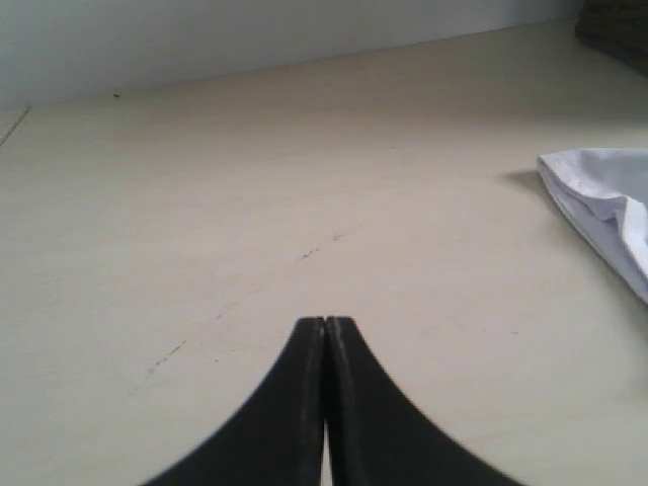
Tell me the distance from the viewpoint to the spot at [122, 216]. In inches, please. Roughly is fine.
I'd say 17 inches.
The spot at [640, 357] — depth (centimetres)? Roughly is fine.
It's roughly 28 centimetres from the lens.
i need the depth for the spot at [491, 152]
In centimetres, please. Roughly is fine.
The depth is 46 centimetres.
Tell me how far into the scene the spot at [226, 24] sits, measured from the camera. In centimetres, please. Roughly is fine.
63 centimetres, roughly.
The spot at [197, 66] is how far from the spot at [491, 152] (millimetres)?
roughly 401 millimetres
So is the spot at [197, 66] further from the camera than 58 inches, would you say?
no
